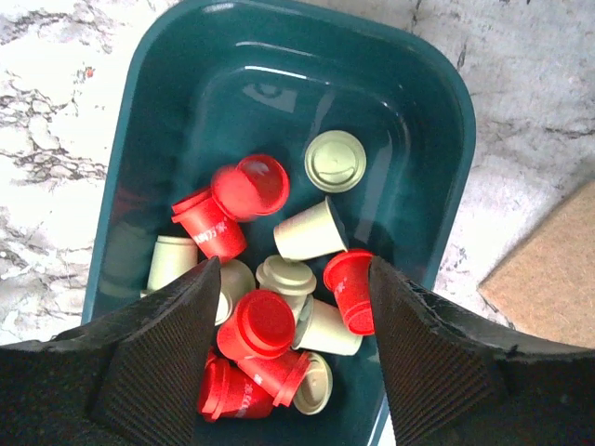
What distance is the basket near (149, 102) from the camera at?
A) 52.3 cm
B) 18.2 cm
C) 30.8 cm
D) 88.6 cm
B)
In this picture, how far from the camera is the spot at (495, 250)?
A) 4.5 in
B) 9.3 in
B)
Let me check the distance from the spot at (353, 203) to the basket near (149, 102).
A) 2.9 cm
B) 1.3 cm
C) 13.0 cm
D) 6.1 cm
C)
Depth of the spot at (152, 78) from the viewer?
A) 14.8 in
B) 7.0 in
B)
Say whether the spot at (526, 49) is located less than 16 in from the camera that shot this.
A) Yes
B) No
A)
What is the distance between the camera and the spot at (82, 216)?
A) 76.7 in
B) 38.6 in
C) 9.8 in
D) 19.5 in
C)
